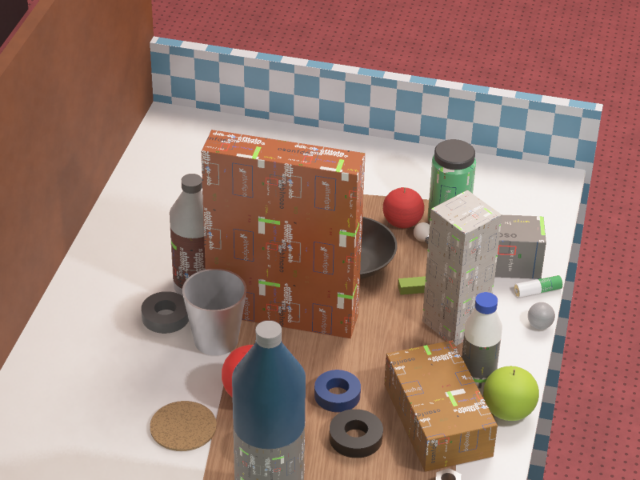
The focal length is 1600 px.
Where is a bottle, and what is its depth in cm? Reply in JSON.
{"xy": [269, 410], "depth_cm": 188.0}
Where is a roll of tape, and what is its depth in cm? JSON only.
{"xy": [338, 382], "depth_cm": 221.5}
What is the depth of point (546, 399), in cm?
296.3
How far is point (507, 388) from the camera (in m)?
2.138
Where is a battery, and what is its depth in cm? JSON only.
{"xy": [538, 286], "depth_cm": 236.7}
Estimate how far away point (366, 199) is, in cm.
254.5
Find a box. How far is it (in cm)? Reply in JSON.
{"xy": [459, 262], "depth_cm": 219.0}
